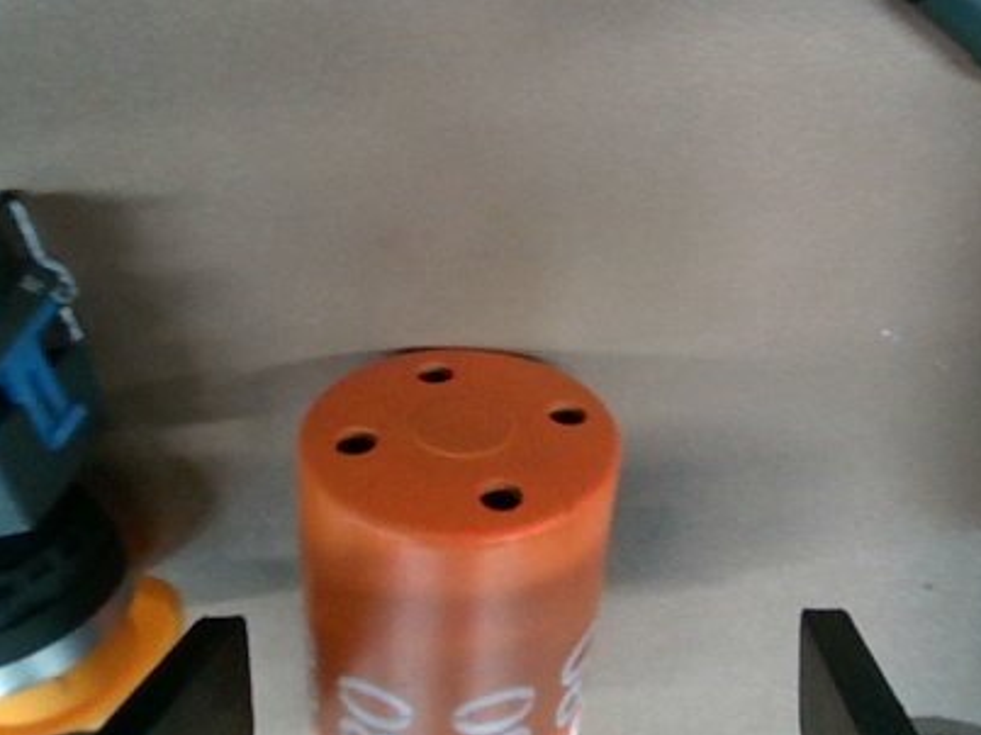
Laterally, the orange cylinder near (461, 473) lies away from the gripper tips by 0.3 inches to the left.
